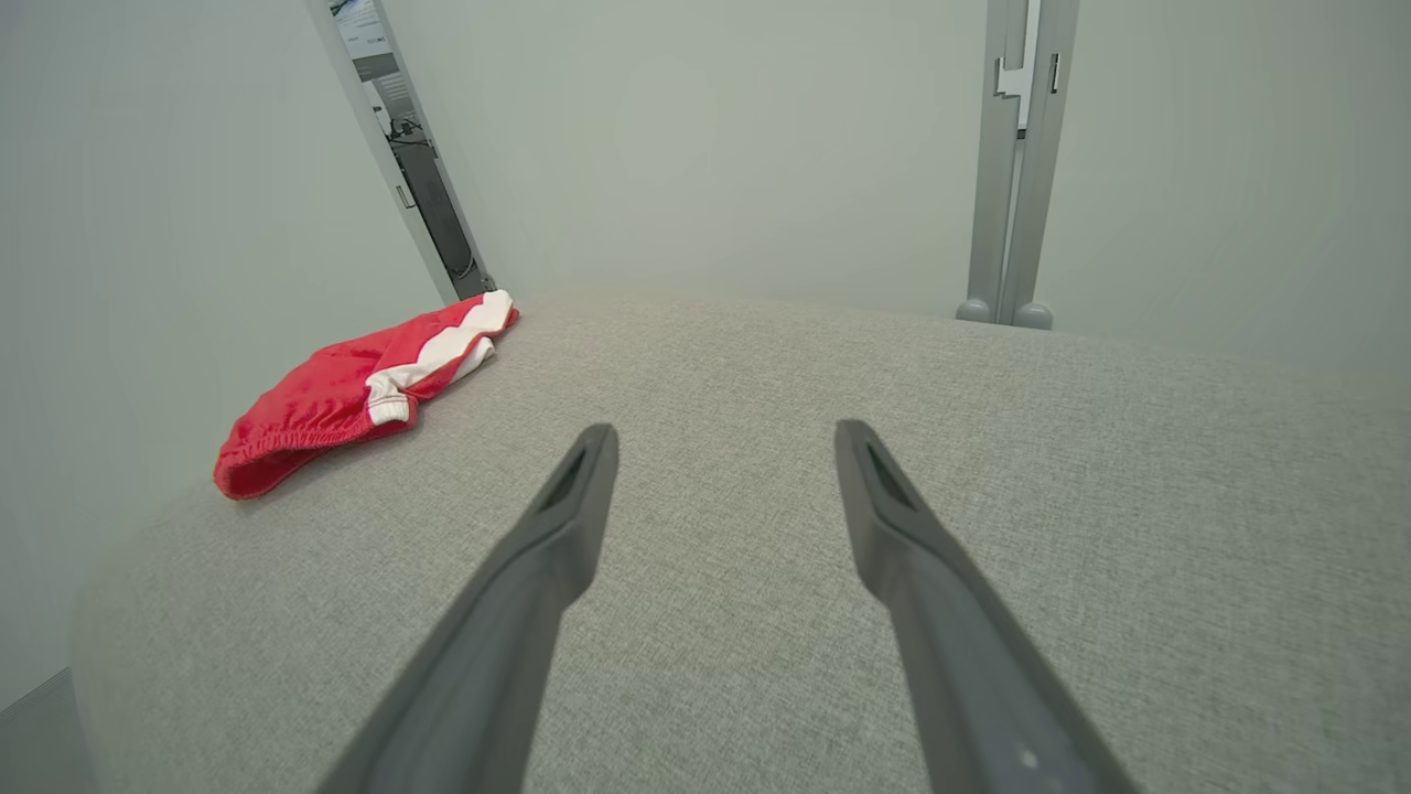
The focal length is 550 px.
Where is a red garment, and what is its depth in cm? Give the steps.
Position in the image: (345, 400)
Edge pixels: (219, 454), (514, 322)
Size in the image = sqrt((514 - 219)^2 + (454 - 322)^2) = 323 px
True size: about 24.0 cm
Distance = focal length * true size / size in the image = 550 * 24.0 / 323 = 40.9 cm
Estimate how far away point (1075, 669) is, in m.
0.169
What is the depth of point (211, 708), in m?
0.236
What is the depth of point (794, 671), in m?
0.187
